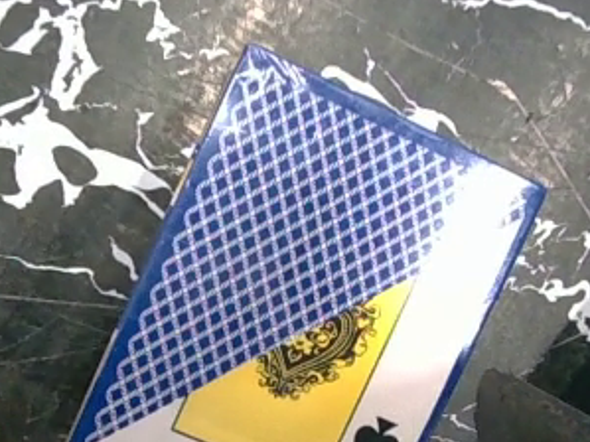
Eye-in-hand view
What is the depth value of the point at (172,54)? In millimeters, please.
162
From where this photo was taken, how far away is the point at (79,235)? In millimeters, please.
160
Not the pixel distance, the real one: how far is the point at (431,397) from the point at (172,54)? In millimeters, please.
87
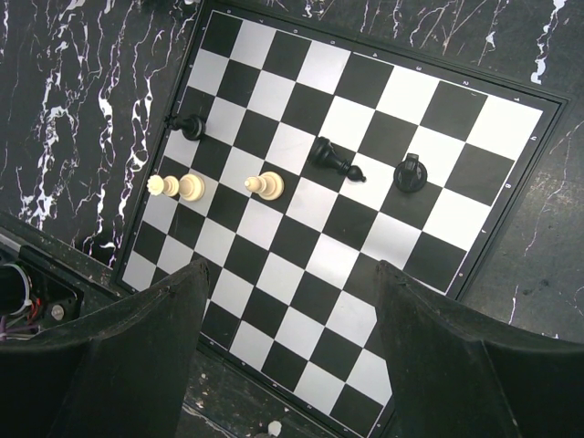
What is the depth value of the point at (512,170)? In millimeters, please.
248
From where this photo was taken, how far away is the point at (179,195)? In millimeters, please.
350
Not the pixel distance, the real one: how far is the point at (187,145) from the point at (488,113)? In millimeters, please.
257
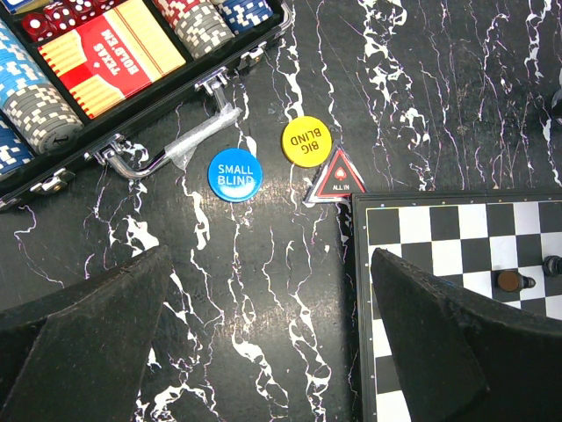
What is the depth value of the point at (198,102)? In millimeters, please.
318
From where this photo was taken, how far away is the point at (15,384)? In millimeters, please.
62
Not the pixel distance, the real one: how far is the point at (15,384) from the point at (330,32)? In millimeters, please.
380
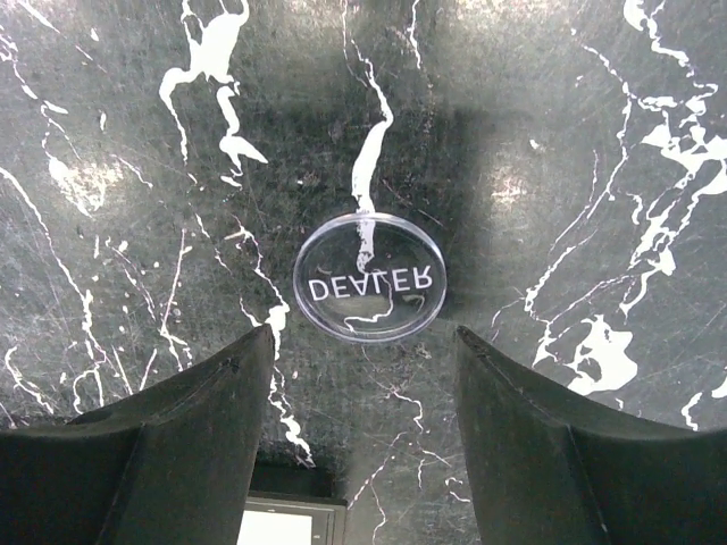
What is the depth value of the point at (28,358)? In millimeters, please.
180
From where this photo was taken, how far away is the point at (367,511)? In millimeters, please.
233
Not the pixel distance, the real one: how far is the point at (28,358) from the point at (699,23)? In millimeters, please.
247
